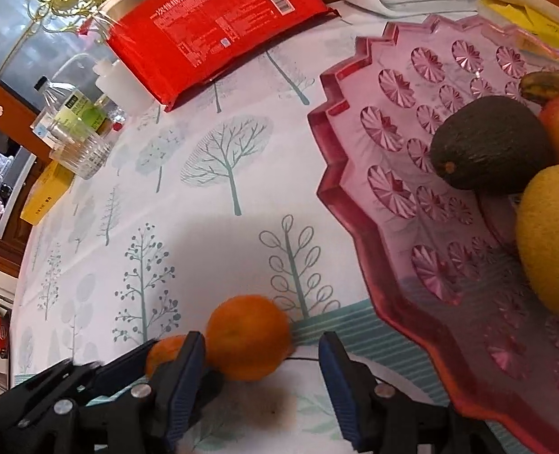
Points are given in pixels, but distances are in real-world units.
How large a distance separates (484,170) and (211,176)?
208 mm

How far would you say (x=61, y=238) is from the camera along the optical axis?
1.100 ft

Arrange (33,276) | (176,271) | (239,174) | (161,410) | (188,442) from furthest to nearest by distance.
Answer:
(33,276) > (239,174) > (176,271) > (188,442) > (161,410)

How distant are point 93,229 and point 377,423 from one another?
0.357 metres

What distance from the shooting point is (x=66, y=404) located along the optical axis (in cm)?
5.0

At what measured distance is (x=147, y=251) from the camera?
0.744 ft

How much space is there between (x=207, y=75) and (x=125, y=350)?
1.101 ft

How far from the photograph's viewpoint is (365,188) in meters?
0.105

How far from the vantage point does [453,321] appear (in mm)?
70

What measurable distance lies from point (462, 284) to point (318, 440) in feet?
0.346

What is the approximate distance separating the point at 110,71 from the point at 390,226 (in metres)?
0.475

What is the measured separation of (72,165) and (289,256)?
0.414 metres

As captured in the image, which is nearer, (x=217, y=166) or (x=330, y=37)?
(x=217, y=166)

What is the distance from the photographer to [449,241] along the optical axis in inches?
4.44

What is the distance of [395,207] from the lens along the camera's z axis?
0.360 ft

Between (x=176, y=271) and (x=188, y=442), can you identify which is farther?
(x=176, y=271)

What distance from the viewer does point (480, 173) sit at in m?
0.111

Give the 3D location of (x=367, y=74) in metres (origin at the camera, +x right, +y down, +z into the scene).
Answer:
(0.053, -0.093, 0.142)

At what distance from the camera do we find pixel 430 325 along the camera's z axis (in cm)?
6.6

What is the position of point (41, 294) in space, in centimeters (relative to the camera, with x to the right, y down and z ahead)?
(-36.9, 9.0, 29.8)

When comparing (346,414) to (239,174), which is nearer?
(346,414)

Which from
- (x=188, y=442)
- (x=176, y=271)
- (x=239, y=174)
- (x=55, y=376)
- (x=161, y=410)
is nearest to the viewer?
(x=161, y=410)

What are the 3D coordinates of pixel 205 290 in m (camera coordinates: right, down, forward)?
(-0.051, 0.044, 0.183)
